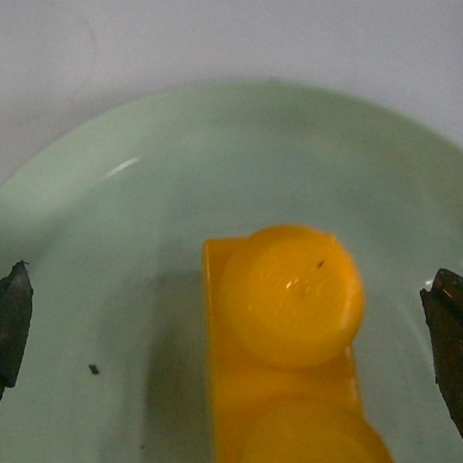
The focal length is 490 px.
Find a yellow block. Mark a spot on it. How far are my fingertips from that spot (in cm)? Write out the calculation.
Where the fingertips would meet: pixel (224, 295), depth ≈ 10.0 cm
Yellow block: pixel (286, 343), depth ≈ 8.7 cm
Ahead = object depth − fingertip depth = 8.7 − 10.0 = -1.3 cm
Right of the fingertips ≈ 1.0 cm
Down from the fingertips ≈ 0.6 cm
Distance = √(ahead² + right² + down²) = √((-1.3)² + 1.0² + 0.6²) = 1.7 cm
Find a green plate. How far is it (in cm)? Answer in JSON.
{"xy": [90, 236], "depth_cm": 14.2}
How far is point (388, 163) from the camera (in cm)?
14.8
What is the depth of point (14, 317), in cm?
8.7
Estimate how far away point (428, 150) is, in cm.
14.5
